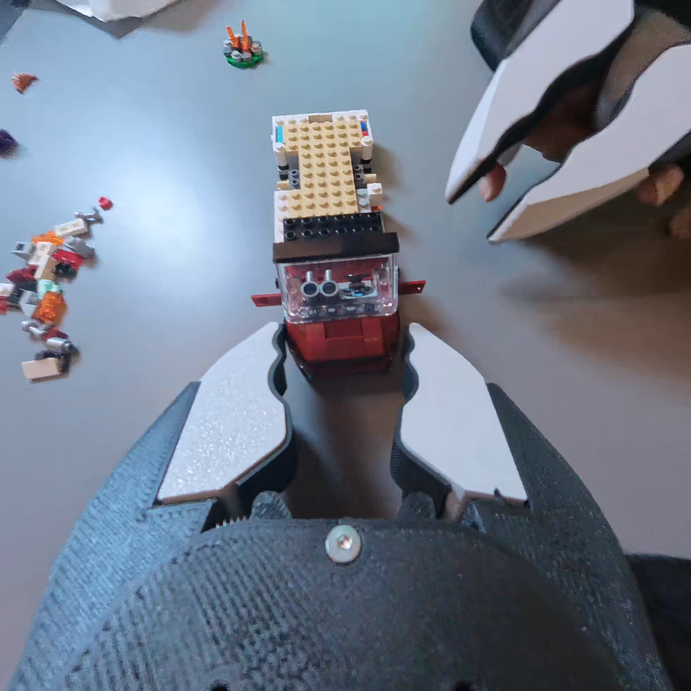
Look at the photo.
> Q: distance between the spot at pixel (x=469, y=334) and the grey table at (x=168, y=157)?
242 millimeters.
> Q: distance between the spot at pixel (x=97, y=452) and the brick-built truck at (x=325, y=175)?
195 millimeters.
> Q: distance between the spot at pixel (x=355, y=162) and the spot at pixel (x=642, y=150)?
145 millimeters.
